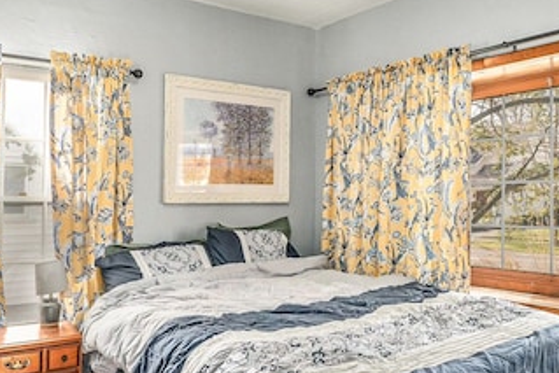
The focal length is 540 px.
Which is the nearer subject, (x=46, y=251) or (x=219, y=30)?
(x=46, y=251)

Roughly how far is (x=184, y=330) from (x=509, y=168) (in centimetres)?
207

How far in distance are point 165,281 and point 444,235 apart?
5.18 feet

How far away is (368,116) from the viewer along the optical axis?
3570 millimetres

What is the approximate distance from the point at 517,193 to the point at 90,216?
246cm

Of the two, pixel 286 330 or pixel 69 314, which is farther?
pixel 69 314

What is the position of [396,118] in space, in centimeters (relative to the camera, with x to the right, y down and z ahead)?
(73, -42, 336)

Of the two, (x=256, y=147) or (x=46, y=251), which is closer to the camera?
(x=46, y=251)

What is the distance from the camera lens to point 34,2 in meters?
3.12

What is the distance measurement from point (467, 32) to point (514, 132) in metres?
0.64

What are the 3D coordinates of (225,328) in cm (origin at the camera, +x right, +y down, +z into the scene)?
(-21, 56, 214)

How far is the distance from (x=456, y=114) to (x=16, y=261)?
2.58 meters

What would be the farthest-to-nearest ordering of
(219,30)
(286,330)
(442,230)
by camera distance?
(219,30), (442,230), (286,330)

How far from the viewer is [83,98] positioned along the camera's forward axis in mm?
3149

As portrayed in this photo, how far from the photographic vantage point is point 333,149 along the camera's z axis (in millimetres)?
3866

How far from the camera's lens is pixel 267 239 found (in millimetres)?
3614

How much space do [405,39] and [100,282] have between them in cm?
240

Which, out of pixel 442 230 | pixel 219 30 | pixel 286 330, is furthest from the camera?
pixel 219 30

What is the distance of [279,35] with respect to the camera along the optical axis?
13.4ft

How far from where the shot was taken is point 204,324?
2216mm

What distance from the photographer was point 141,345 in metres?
2.27

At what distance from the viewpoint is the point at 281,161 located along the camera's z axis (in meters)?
4.01

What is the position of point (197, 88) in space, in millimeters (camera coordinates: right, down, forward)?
(-537, -641, 3642)
